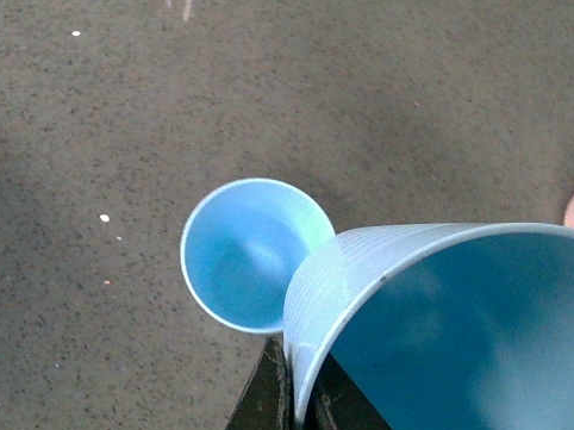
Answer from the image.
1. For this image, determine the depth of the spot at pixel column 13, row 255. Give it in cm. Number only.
28
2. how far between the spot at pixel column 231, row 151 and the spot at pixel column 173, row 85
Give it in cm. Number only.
7
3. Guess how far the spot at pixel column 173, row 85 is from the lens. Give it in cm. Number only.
34
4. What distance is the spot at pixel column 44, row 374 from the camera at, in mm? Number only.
263
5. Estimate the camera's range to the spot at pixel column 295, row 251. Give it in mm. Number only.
279
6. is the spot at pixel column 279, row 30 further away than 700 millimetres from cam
No
